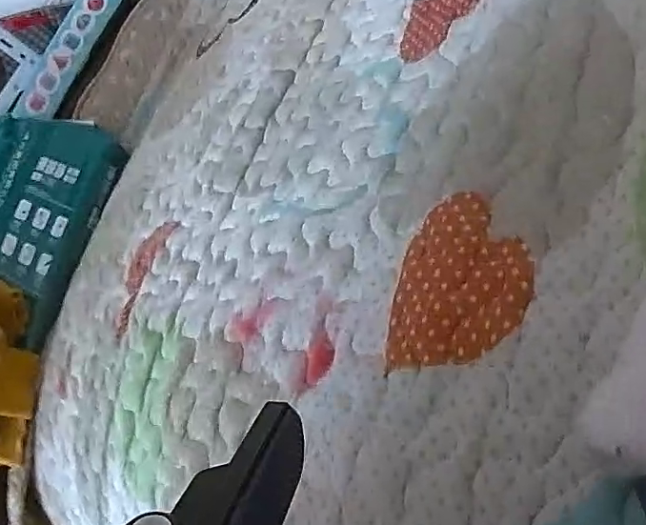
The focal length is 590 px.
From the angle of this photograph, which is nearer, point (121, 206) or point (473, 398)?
point (473, 398)

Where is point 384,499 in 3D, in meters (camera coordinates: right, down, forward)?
(0.016, 0.069, 0.162)

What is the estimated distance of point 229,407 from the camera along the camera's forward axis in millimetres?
245

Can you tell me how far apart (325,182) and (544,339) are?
0.524 feet

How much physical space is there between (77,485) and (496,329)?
1.122 ft

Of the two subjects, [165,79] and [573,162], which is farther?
[165,79]

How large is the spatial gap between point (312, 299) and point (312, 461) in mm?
69

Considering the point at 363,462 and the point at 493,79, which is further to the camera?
the point at 493,79

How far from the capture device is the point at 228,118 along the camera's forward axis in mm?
424

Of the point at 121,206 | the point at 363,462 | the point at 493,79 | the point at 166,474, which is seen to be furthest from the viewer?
the point at 121,206

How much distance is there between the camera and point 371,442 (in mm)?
176

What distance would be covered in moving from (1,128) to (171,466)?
62.5 centimetres

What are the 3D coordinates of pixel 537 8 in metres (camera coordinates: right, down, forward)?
(0.085, -0.107, 0.216)

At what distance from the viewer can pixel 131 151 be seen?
1.984ft

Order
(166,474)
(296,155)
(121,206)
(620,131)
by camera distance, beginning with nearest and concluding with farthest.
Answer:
(620,131) < (166,474) < (296,155) < (121,206)

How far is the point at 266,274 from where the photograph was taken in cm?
27.6

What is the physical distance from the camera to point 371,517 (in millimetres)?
162

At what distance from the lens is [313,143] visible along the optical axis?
0.311 metres

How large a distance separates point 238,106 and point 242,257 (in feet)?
0.491

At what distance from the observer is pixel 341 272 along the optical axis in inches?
9.13

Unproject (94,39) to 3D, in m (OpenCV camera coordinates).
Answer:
(-0.310, -0.280, 0.688)

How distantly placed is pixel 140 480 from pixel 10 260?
39.5cm

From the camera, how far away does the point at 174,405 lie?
279 mm
